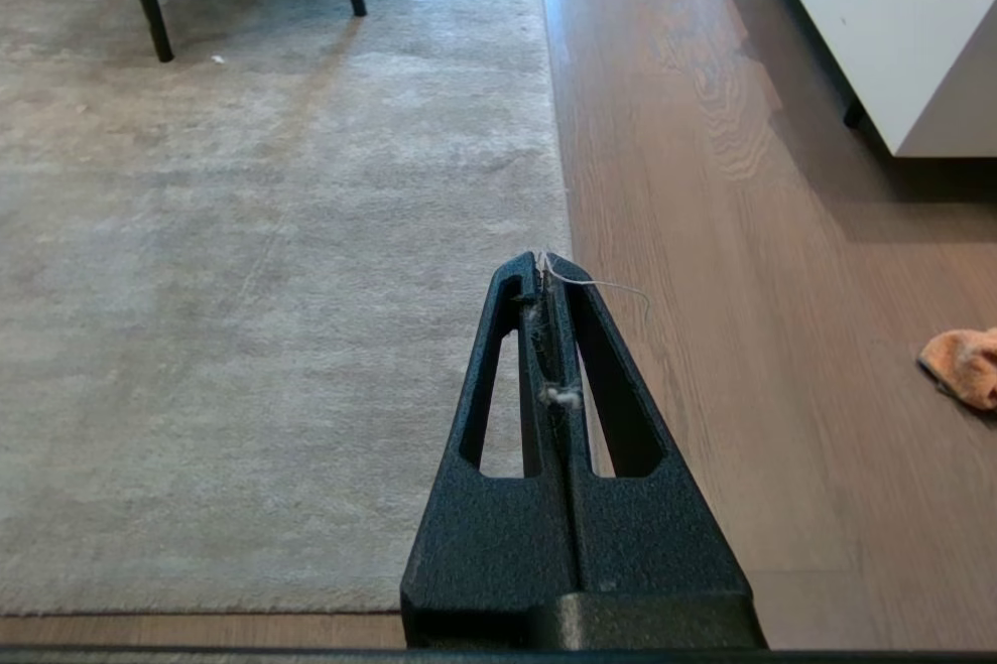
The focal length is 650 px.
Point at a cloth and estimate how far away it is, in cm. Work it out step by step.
Position in the image: (985, 370)
Opposite edges: (972, 410), (991, 327)
Size in pixels = √((991 - 972)² + (410 - 327)²) = 85 px
True size ≈ 10.8 cm
Depth = focal length · true size / size in pixels = 650 · 10.8 / 85 = 82.6 cm
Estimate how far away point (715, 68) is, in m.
1.28
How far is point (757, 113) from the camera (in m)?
1.19
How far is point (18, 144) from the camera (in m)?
1.12
